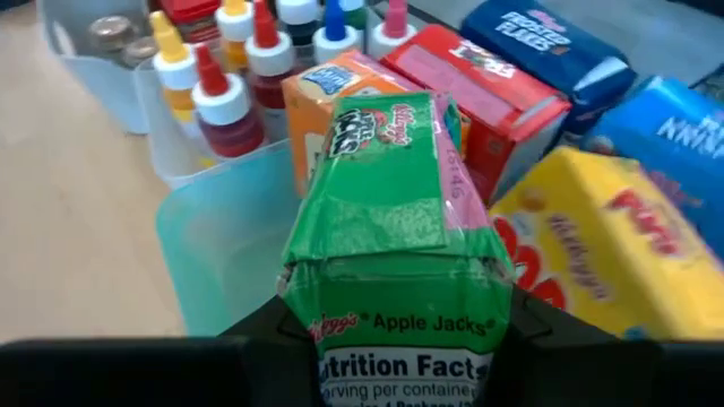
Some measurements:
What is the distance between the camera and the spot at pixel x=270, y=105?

about 23.4 centimetres

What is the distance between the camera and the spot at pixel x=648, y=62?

about 171.5 centimetres

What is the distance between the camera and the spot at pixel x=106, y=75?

about 25.6 centimetres

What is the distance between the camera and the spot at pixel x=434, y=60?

about 15.7 centimetres

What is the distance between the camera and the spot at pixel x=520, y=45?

about 16.2 centimetres

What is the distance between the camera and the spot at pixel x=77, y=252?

about 25.0 centimetres

